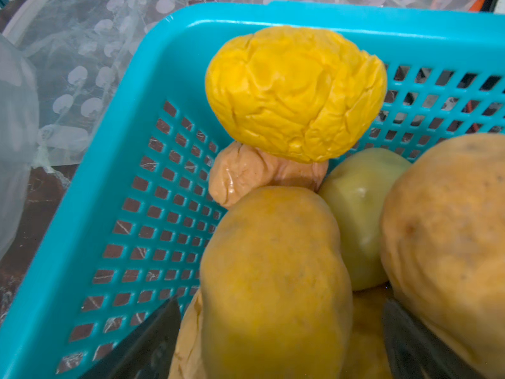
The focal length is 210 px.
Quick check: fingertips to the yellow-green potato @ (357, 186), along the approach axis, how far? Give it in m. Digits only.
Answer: 0.054
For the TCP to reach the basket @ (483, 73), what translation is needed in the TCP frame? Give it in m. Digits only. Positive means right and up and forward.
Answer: [+0.099, +0.088, +0.055]
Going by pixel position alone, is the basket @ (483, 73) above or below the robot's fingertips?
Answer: above
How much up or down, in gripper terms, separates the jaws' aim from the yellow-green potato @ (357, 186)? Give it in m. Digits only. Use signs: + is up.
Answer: +0.030
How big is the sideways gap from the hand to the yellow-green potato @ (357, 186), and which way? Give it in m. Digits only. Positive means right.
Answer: +0.047
